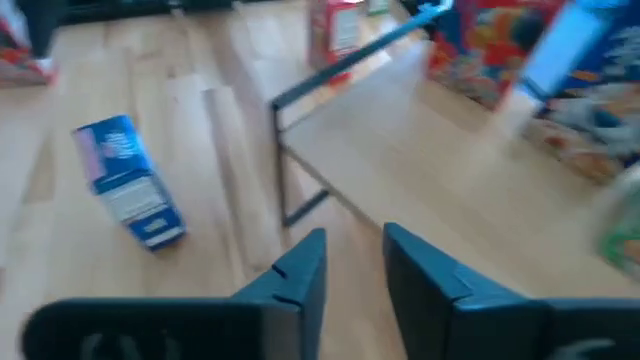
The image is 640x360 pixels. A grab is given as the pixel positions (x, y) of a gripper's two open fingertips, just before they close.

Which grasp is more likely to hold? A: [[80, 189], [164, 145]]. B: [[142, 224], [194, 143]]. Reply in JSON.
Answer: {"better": "A", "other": "slips"}

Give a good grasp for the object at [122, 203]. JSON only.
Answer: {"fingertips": [[86, 185], [164, 155]]}

